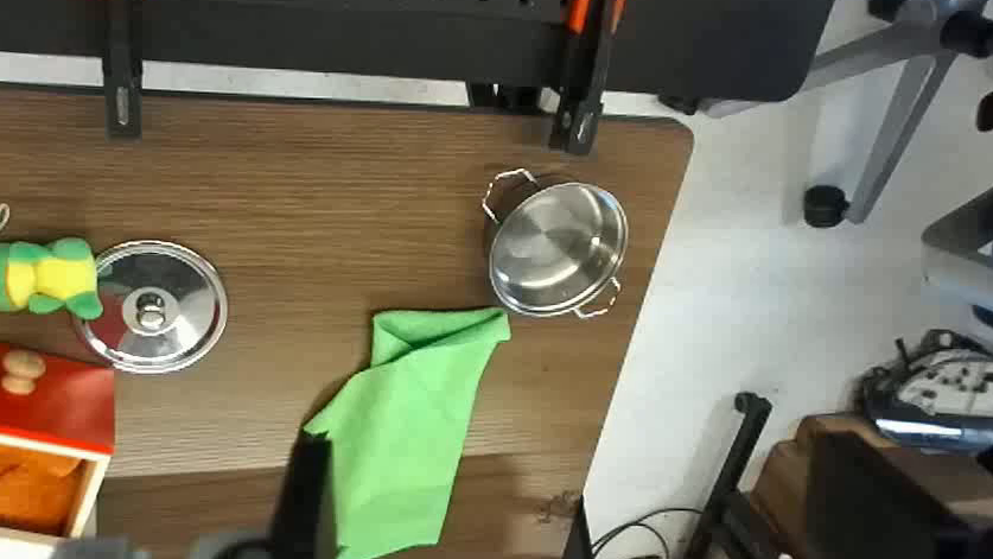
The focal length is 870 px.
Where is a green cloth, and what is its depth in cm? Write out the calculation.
Position in the image: (411, 442)
Edge pixels: (318, 407), (462, 457)
Size in pixels = sqrt((462 - 318)**2 + (457 - 407)**2) = 152 px
True size ~ 11.5 cm
Distance from the camera = focal length * true size / size in pixels = 870 * 11.5 / 152 = 65.8 cm
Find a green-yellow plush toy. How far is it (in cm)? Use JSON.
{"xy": [44, 277], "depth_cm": 49.5}
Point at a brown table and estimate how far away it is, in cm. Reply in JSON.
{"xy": [310, 158], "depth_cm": 52.5}
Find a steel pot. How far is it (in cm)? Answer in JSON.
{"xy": [558, 247], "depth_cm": 58.8}
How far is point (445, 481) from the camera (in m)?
0.666
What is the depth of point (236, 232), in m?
0.540
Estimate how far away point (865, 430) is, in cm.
165.0
